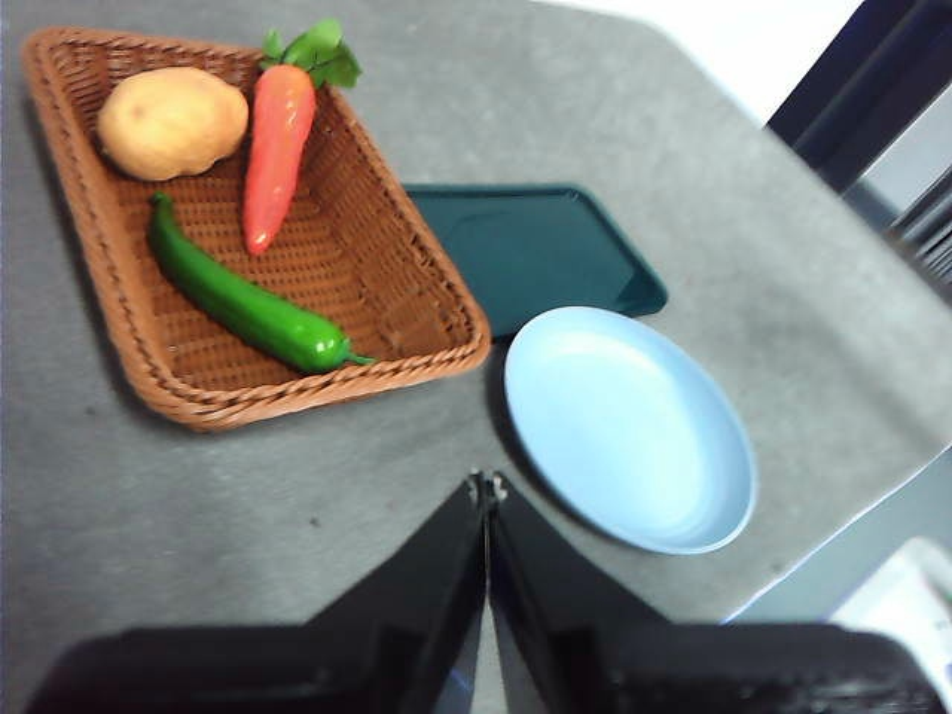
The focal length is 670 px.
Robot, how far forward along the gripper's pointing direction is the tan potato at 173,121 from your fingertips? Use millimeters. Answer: 313 mm.
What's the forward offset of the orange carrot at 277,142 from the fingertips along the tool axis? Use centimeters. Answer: 34.8 cm.
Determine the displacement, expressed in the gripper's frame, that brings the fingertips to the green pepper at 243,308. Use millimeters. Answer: 135 mm to the left; 34 mm down; 245 mm forward.
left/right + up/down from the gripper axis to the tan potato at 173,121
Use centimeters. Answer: 18.7 cm to the left; 6.2 cm up.
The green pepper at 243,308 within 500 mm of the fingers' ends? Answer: Yep.
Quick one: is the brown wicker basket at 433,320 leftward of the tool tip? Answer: Yep.
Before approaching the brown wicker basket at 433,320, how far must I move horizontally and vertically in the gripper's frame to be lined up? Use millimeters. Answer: 33 mm to the left; 52 mm down.
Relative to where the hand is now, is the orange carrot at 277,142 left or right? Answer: Left.
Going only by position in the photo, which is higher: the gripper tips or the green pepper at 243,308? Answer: The green pepper at 243,308.
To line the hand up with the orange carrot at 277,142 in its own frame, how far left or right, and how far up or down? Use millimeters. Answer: 137 mm to the left; 49 mm up.
